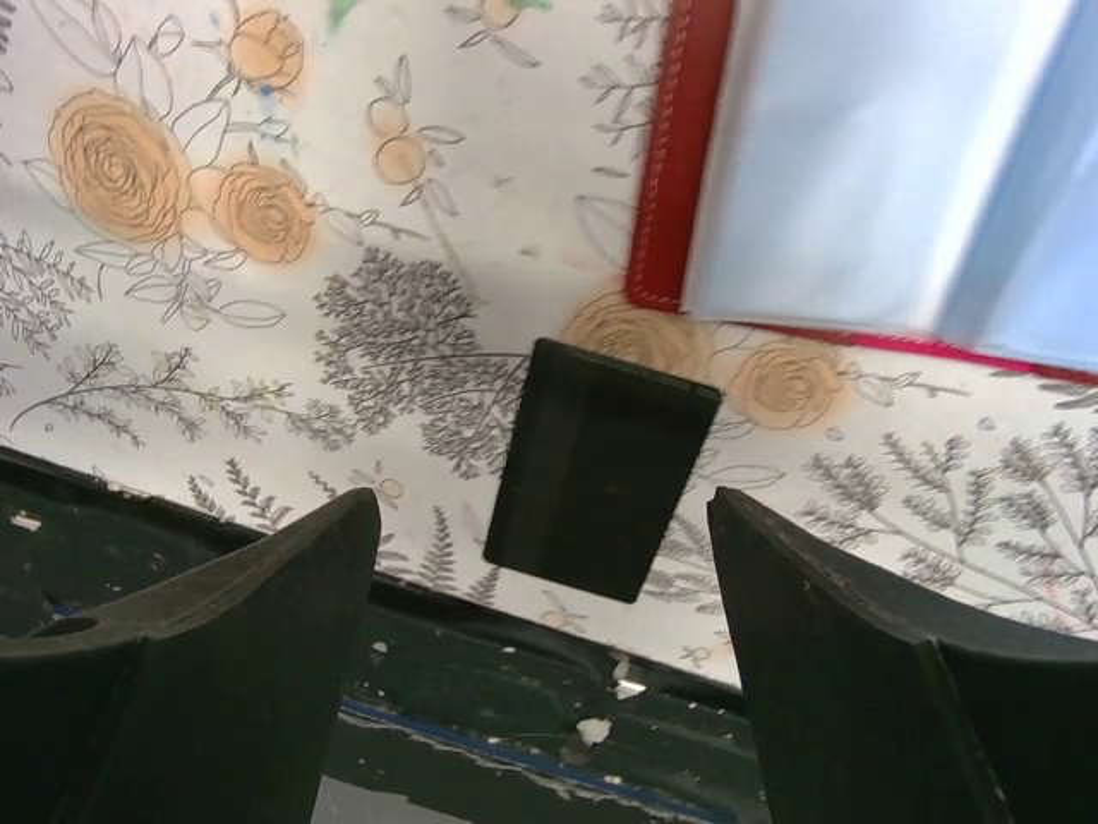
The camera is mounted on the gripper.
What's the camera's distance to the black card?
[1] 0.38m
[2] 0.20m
[2]
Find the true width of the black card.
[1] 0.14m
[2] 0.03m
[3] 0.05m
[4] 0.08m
[3]
